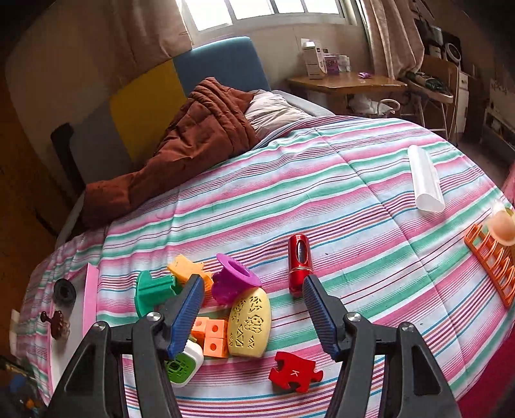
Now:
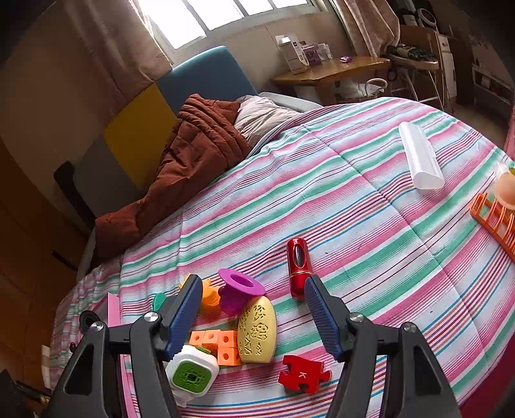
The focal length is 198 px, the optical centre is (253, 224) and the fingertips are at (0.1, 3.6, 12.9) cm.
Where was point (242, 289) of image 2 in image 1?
[242, 278]
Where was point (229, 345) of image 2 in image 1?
[218, 335]
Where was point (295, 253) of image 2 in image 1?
[297, 249]
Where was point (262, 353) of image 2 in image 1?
[255, 347]
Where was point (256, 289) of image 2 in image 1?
[253, 280]
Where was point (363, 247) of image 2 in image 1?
[362, 254]
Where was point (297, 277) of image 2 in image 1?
[298, 273]
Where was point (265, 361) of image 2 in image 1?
[256, 355]
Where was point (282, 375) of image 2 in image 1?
[273, 371]
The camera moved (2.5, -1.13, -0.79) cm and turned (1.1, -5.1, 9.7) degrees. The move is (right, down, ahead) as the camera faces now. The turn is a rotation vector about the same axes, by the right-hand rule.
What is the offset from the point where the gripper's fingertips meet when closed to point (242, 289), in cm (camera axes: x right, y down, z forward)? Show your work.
Match in image 1: (242, 278)
Lens distortion: small
Without the rotation = (242, 278) rotated by (-1.1, 5.1, -9.7) degrees = (269, 282)
Parallax in x = 269 - 242 = 27 px
Pixels from centre = 269 - 253 = 16 px
Depth = (focal length · move right - pixels from centre · move ahead) / parallax = (198 · 2.5 - 16 · (-0.79)) / 27 = (495 - (-12.64)) / 27 = 507.64 / 27 = 18.8 cm
Right of the camera ≈ -1.0 cm
Down from the camera ≈ 6.5 cm
Offset = (right, down, depth) - fingertips = (-1.0, 6.5, 18.8) - (0.1, 3.6, 12.9) = (-1.1, 2.9, 5.9) cm
Between the fingers? no
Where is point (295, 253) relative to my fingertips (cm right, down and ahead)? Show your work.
Match in image 1: (297, 249)
Lens distortion: small
Without the rotation = (297, 249) rotated by (-1.1, 5.1, -9.7) degrees = (320, 244)
Parallax in x = 320 - 295 = 25 px
Pixels from centre = 320 - 253 = 67 px
Depth = (focal length · move right - pixels from centre · move ahead) / parallax = (198 · 2.5 - 67 · (-0.79)) / 25 = (495 - (-52.93)) / 25 = 547.93 / 25 = 21.9 cm
Right of the camera ≈ 4.8 cm
Down from the camera ≈ 3.3 cm
Offset = (right, down, depth) - fingertips = (4.8, 3.3, 21.9) - (0.1, 3.6, 12.9) = (4.7, -0.3, 9.0) cm
Between the fingers? no
